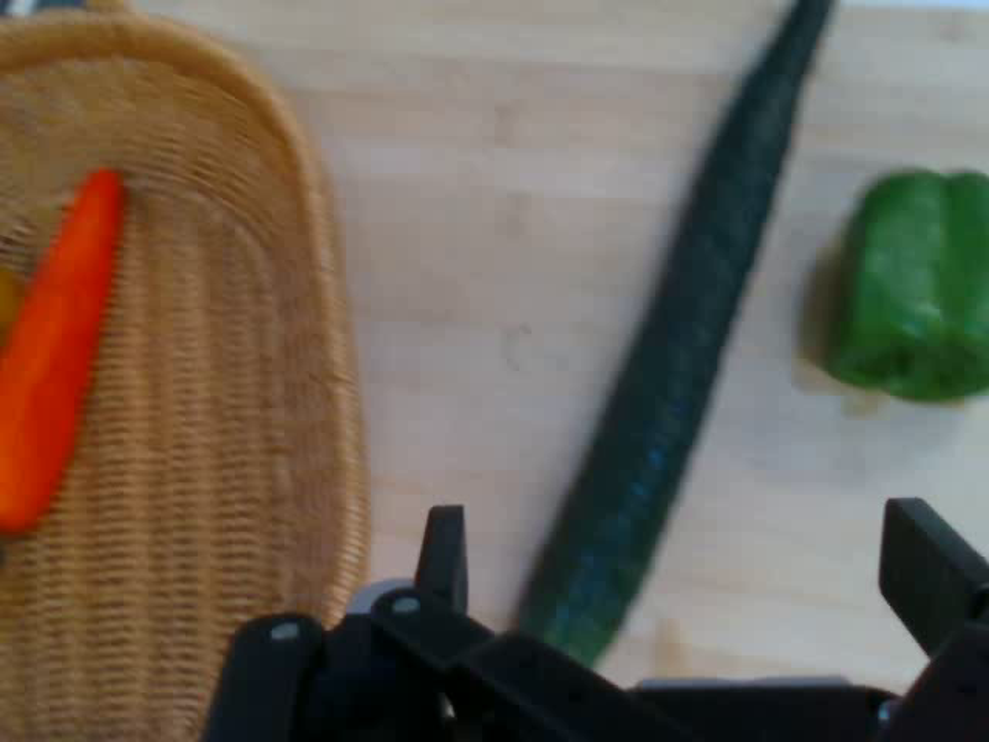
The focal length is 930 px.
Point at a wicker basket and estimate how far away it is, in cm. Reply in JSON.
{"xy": [234, 466], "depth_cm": 40.4}
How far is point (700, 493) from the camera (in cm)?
37.4
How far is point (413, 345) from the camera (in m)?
0.42
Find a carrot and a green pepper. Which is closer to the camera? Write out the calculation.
Carrot: at (53, 354), depth ≈ 40.0 cm
Green pepper: at (910, 288), depth ≈ 32.7 cm
Comparison: 32.7 < 40.0
Closer: green pepper
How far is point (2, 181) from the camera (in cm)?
45.2
